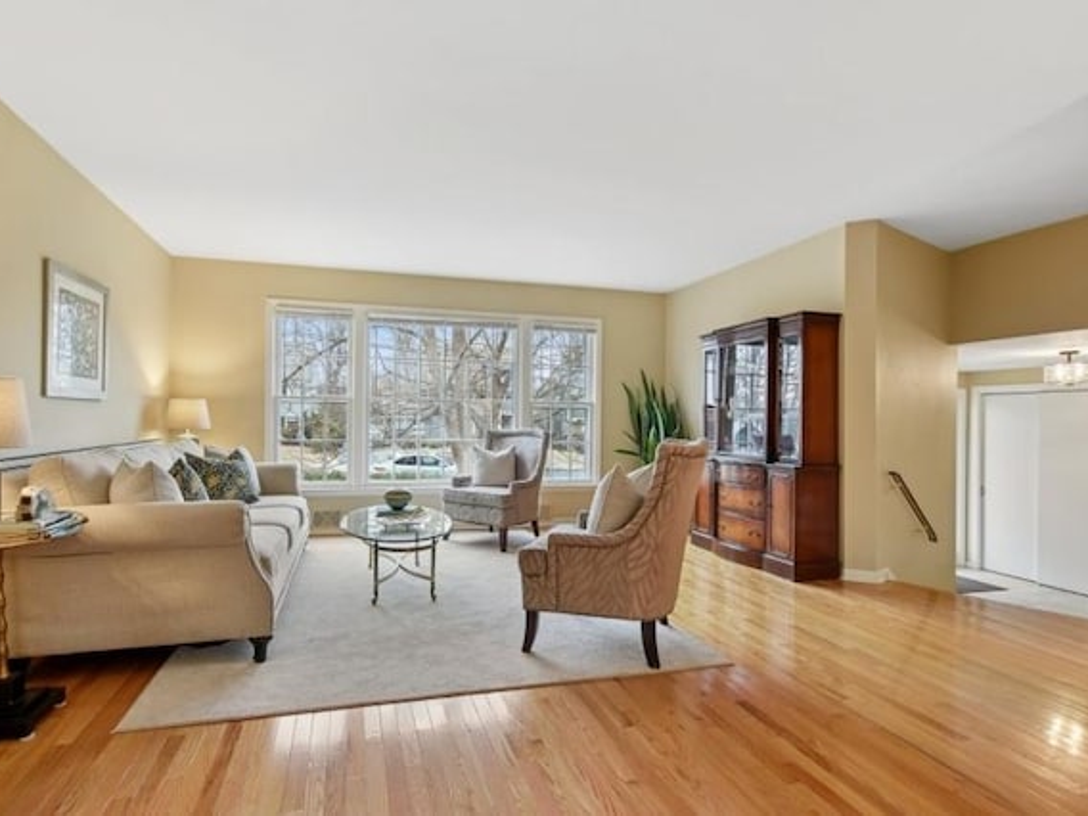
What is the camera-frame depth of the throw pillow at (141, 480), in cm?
266.2
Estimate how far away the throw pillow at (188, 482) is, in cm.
324.0
